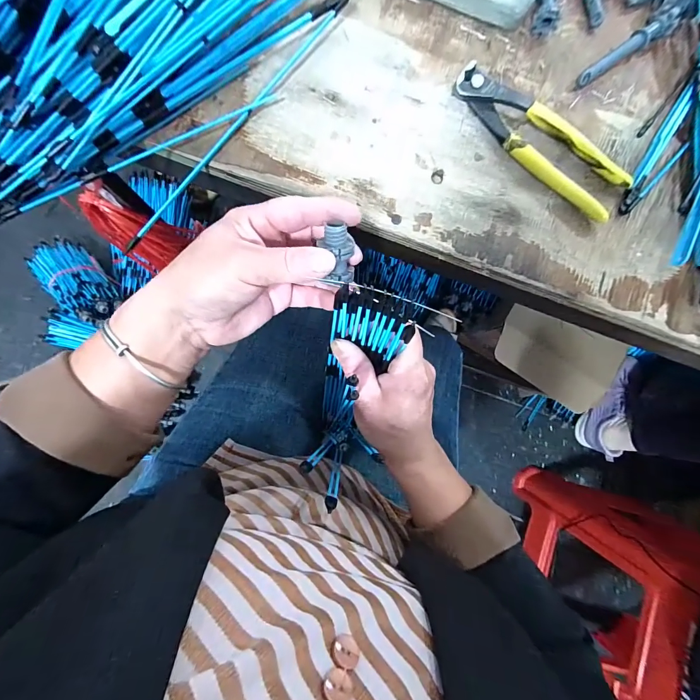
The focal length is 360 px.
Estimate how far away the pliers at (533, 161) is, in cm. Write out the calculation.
Edges: (466, 65), (623, 187)
Actual size across the line of sight: about 16.4 cm
Apparent size = sqrt((623 - 466)^2 + (187 - 65)^2) = 199 px
Depth = focal length * actual size / apparent size = 360 * 16.4 / 199 = 29.7 cm
